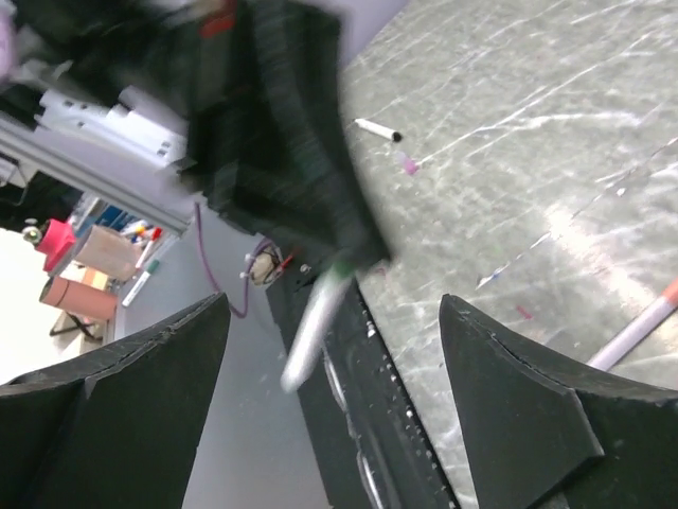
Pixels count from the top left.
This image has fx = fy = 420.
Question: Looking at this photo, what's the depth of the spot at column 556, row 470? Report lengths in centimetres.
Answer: Around 6.7 cm.

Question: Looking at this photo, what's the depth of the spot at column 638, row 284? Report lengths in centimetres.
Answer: Around 31.2 cm.

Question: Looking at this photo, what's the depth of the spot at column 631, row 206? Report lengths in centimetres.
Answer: Around 33.8 cm.

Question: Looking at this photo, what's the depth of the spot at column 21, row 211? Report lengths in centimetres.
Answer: Around 124.2 cm.

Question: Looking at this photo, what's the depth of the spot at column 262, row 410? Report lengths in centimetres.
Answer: Around 49.7 cm.

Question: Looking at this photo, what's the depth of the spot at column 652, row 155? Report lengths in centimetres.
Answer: Around 34.5 cm.

